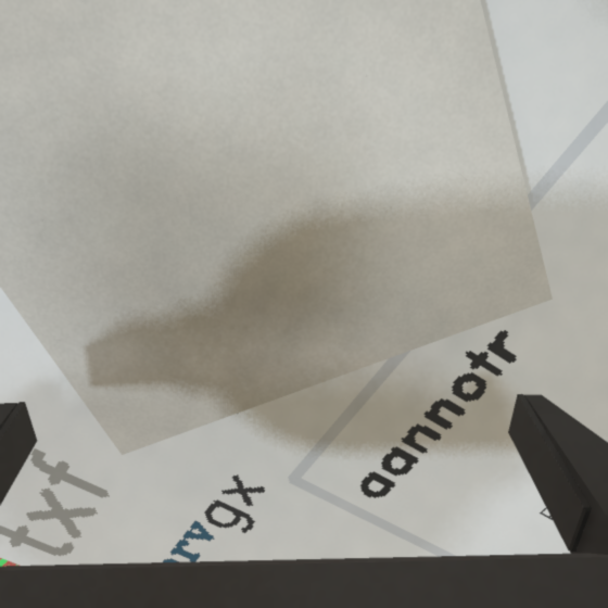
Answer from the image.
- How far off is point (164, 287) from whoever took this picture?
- 11.1 cm
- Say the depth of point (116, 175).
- 10.1 cm
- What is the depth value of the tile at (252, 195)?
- 10.3 cm
